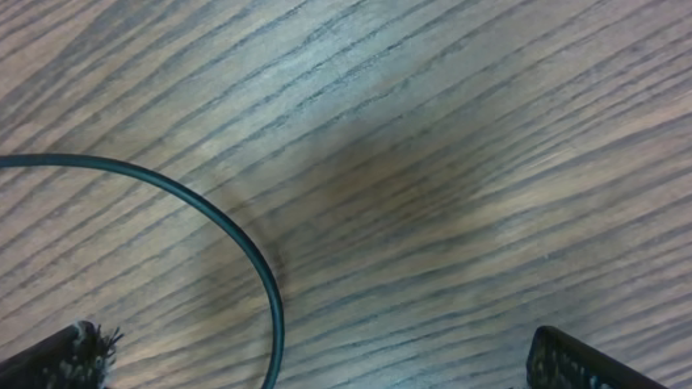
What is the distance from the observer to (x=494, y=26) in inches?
5.71

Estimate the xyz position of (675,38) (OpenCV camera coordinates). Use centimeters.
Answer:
(10.8, -5.1, 14.4)

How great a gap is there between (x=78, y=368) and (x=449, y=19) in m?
0.143

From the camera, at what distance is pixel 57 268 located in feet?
0.532

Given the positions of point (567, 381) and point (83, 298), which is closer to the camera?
point (567, 381)

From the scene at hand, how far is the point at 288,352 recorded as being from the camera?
16.4cm

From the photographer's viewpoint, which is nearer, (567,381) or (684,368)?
(567,381)

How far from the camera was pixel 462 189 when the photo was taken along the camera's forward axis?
6.02 inches

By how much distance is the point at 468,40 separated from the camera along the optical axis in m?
0.146

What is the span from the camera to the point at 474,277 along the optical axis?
15.7 cm

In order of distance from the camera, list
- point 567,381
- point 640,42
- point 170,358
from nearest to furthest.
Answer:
point 567,381 → point 640,42 → point 170,358

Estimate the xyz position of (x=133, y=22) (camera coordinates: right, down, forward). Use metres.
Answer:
(-0.077, -0.062, 0.149)

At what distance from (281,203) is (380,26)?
0.232 ft

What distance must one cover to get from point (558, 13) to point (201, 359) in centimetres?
18.0

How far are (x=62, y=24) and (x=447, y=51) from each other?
14.0 cm

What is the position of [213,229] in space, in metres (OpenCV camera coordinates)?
(-0.050, 0.013, 0.158)

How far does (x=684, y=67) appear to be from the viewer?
0.475 feet

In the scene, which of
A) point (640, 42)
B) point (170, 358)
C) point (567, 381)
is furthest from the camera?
point (170, 358)

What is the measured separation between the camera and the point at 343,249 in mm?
157

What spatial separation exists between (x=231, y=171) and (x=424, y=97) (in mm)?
74

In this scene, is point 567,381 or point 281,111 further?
point 281,111

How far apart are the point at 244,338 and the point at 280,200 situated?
0.056 m

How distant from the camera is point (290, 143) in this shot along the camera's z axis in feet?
0.500
